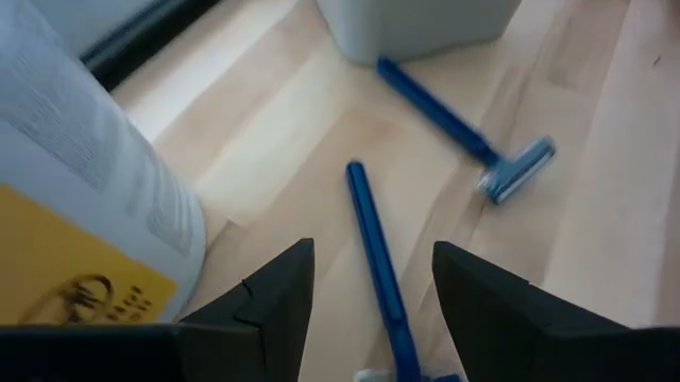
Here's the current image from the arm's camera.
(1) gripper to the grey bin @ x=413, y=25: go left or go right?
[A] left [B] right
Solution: [B] right
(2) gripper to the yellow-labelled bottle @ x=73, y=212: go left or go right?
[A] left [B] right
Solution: [A] left
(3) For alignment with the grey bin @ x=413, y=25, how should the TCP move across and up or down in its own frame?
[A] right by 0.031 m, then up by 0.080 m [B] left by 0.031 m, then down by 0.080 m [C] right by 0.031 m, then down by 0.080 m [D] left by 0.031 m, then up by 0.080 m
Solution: [A] right by 0.031 m, then up by 0.080 m
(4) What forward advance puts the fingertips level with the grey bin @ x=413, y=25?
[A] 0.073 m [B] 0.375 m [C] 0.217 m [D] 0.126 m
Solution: [D] 0.126 m
